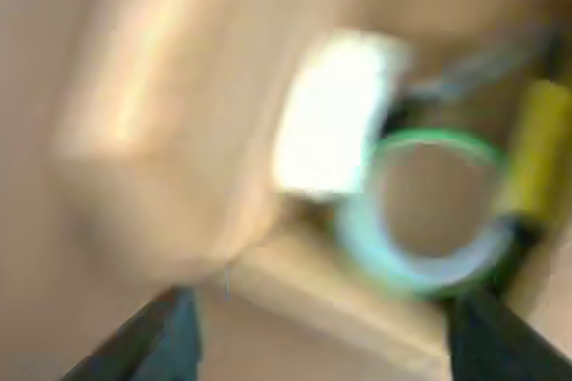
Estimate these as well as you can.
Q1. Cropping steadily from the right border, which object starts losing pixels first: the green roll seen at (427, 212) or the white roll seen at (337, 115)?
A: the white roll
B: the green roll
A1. B

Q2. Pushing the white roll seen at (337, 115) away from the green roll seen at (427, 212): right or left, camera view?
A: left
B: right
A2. A

